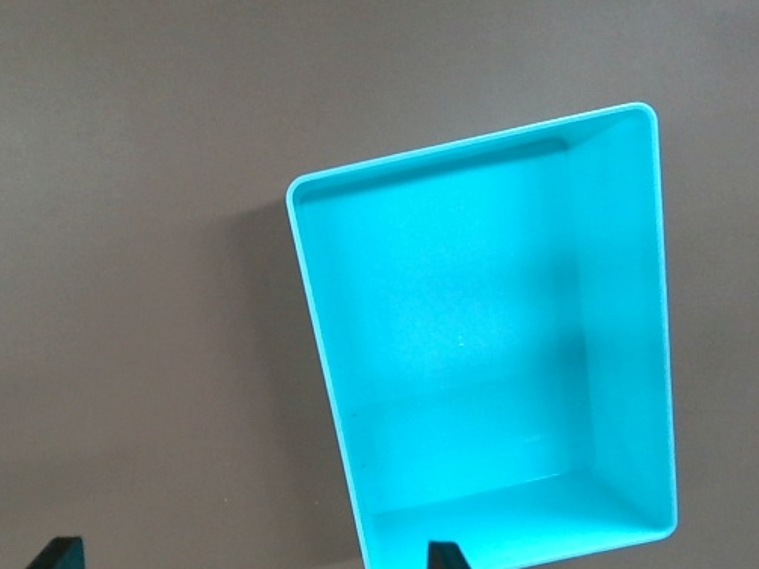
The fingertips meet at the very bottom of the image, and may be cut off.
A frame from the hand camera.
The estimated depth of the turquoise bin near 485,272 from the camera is 19.2 inches.
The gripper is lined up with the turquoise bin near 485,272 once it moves 6.6 inches right and 3.1 inches up.
